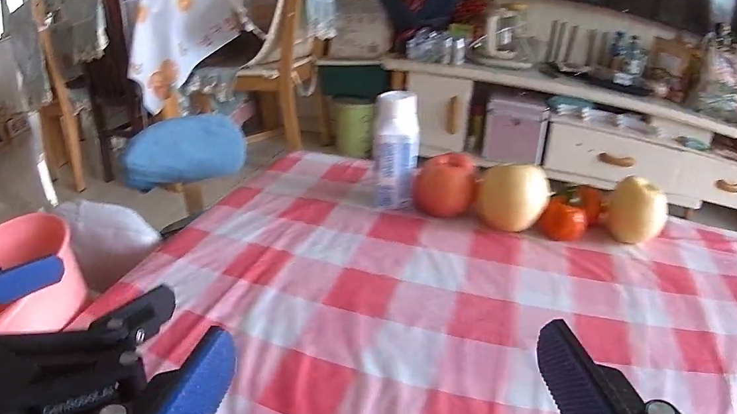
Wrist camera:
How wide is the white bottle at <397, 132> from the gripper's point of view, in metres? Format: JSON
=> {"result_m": 0.050}
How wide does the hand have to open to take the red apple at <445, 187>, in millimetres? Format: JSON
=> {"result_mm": 70}
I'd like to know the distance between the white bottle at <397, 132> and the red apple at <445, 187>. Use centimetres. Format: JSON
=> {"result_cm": 8.0}
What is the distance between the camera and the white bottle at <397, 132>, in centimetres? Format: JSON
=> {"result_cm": 43.5}
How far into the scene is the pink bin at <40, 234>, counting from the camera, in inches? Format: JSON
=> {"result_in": 13.8}
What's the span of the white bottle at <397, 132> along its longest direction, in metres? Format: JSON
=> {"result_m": 0.137}
